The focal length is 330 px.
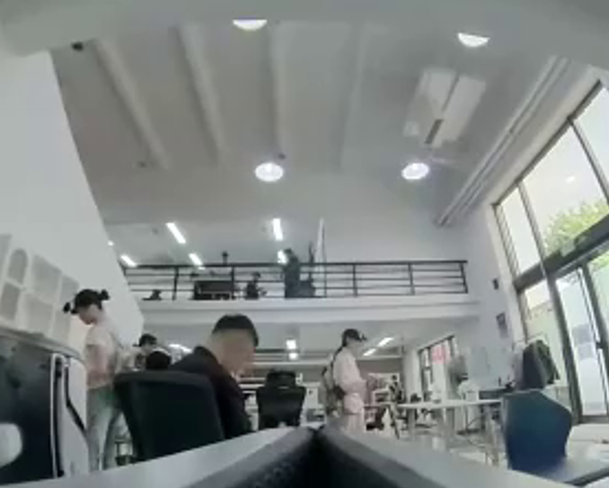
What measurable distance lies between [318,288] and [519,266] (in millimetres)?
4254

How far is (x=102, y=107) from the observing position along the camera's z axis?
5667 millimetres

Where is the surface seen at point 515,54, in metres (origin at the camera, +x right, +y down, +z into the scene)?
(3.457, -3.202, 4.569)

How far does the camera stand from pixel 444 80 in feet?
16.372

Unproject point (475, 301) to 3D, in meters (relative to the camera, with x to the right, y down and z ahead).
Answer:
(3.857, 1.274, 6.915)

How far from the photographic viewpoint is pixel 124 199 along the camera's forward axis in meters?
7.240

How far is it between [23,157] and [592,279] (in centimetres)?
714.9

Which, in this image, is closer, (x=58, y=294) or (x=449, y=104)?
(x=58, y=294)

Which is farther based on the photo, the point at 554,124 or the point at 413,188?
the point at 413,188

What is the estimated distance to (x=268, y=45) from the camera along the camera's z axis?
518.9 cm

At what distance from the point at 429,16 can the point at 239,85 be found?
521.3 centimetres

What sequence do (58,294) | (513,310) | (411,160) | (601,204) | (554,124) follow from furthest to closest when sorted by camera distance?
(411,160) → (513,310) → (554,124) → (601,204) → (58,294)

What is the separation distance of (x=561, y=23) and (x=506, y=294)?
5.771 meters

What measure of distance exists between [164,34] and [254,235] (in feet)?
14.697

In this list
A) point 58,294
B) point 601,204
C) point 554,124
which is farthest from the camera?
point 554,124

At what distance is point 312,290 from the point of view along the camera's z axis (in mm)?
7266

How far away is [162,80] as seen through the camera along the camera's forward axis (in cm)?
554.8

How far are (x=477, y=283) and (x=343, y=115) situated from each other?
15.283 ft

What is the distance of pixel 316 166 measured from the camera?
7662 mm

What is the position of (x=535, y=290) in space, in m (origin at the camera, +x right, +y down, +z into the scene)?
(4.358, 0.842, 5.478)

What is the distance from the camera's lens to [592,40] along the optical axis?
132.6 centimetres

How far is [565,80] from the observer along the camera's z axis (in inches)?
159.44
